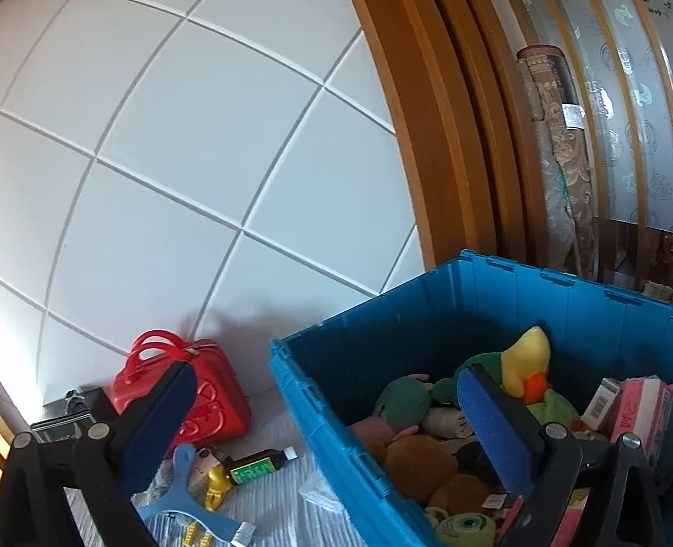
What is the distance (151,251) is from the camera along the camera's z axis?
633mm

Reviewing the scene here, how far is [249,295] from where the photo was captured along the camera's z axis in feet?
2.43

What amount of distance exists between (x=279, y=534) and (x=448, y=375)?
445 mm

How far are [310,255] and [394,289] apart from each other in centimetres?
30.9

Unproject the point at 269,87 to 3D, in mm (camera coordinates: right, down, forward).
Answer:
(-154, -441, 640)

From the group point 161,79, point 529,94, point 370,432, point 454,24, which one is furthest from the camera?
point 529,94

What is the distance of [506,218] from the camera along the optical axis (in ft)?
2.59

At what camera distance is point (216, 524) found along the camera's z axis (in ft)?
1.30

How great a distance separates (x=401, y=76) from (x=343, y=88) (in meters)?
0.15

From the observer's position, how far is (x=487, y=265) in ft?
1.65

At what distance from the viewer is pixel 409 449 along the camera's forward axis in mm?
336

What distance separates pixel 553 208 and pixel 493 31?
598 mm

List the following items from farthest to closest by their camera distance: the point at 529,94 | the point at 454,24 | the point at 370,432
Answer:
the point at 529,94, the point at 454,24, the point at 370,432

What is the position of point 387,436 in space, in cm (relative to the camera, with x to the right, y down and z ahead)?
(8.1, 25.0, 43.5)

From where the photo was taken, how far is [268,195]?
0.70 metres

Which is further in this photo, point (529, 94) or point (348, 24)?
point (529, 94)

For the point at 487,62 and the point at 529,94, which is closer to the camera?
the point at 487,62

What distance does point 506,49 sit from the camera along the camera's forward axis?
67.0cm

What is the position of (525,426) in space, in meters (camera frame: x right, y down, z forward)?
(0.054, 0.043, 0.070)

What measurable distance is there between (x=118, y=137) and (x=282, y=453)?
77.2cm

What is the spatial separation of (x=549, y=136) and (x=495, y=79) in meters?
0.32

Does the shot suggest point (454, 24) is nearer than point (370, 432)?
No

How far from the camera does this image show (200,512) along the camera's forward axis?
412mm
